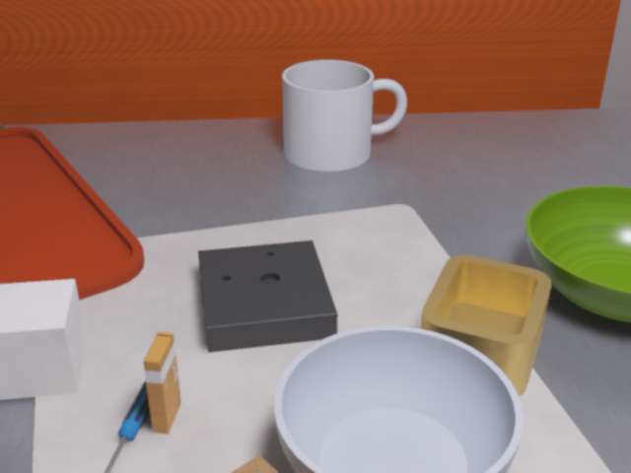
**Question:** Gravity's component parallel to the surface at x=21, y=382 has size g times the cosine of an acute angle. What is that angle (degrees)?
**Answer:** 0

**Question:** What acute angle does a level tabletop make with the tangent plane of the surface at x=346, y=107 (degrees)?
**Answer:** 90

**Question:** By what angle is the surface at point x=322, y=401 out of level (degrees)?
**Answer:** 55

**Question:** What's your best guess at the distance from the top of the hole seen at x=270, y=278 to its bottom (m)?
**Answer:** 0.005

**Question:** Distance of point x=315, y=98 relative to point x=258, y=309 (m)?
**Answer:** 0.257

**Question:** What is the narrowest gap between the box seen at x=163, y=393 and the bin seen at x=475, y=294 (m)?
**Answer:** 0.149

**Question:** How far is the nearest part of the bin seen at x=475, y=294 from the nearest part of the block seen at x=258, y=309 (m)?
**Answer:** 0.056

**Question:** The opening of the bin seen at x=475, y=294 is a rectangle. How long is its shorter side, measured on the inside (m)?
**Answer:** 0.052

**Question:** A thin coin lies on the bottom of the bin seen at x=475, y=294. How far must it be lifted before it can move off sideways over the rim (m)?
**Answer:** 0.034

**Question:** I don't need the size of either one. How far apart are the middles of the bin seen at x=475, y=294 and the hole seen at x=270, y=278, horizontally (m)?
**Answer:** 0.150

